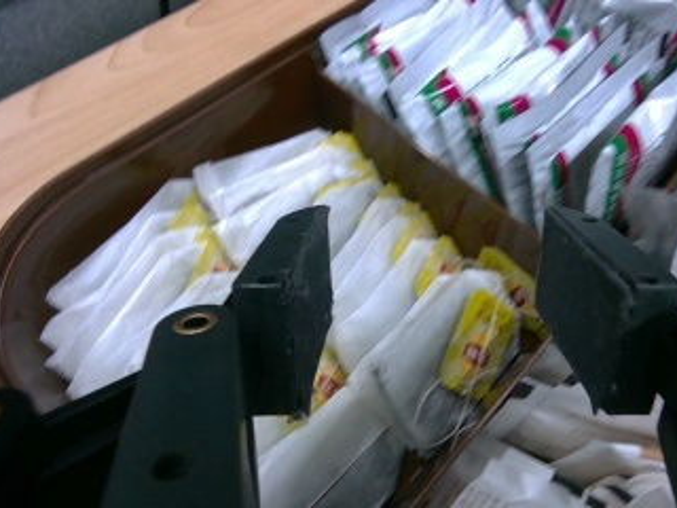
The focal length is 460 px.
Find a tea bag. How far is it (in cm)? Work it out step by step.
Location: (85, 280)
Edge pixels: (54, 306), (191, 183)
Size in the image = √((191 - 54)² + (306 - 183)²) = 184 px
Physical size ≈ 5.4 cm
Depth = focal length × physical size / size in the image = 460 × 5.4 / 184 = 13.5 cm
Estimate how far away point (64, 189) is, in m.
0.129
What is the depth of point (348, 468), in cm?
12.8
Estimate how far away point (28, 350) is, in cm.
11.7
